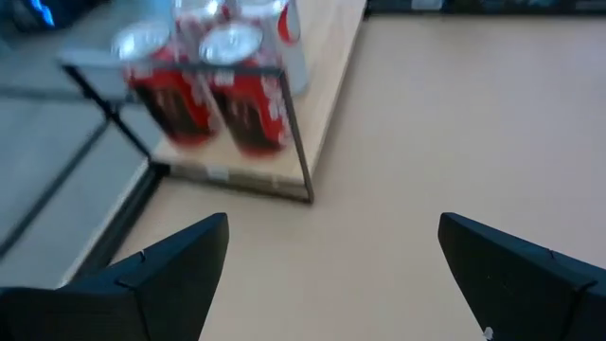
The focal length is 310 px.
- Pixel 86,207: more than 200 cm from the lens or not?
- No
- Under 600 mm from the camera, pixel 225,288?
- Yes
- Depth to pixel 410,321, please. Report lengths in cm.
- Close to 26.4 cm.
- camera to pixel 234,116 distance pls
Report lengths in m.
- 0.280 m or so.
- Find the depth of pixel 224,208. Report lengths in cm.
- It's 36.0 cm away.
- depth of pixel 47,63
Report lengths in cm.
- Somewhere near 241.3 cm.
